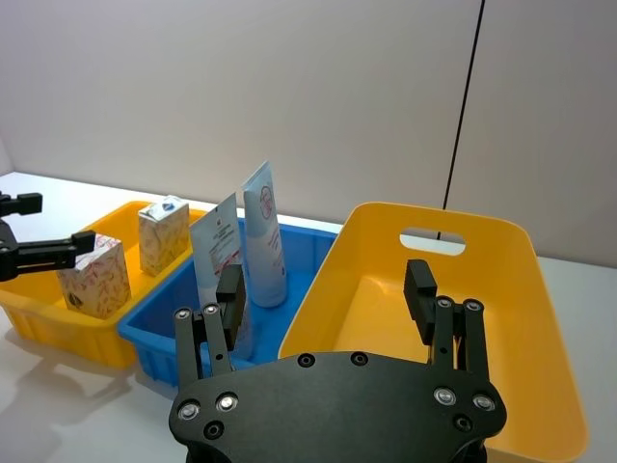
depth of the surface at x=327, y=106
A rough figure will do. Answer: Approx. 53 centimetres.
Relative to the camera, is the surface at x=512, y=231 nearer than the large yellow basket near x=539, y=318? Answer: No.
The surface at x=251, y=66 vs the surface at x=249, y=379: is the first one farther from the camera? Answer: Yes.
